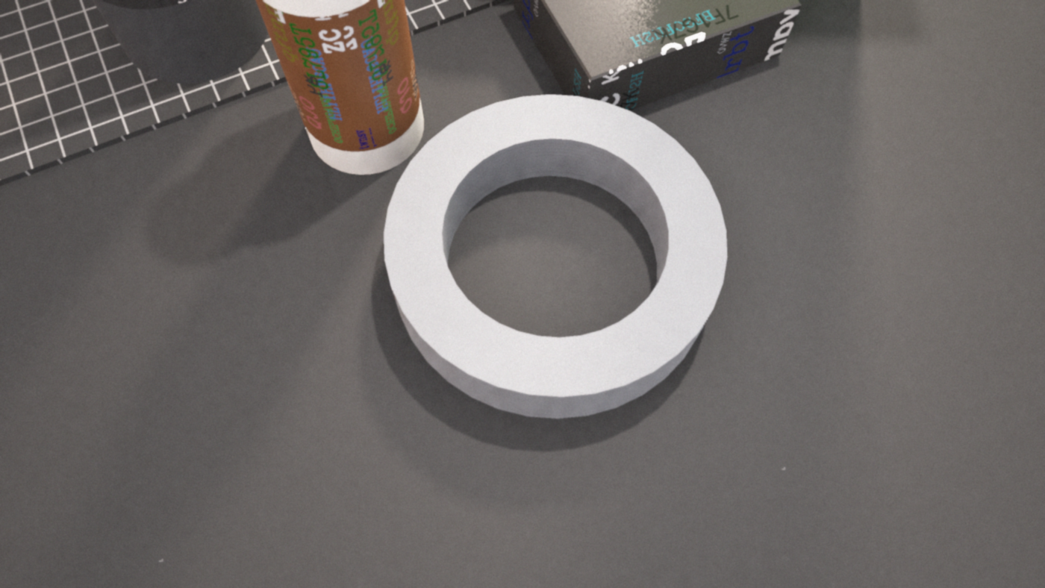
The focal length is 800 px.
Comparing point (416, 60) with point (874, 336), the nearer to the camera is point (874, 336).
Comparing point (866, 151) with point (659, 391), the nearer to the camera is point (659, 391).
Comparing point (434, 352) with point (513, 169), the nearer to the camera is point (434, 352).
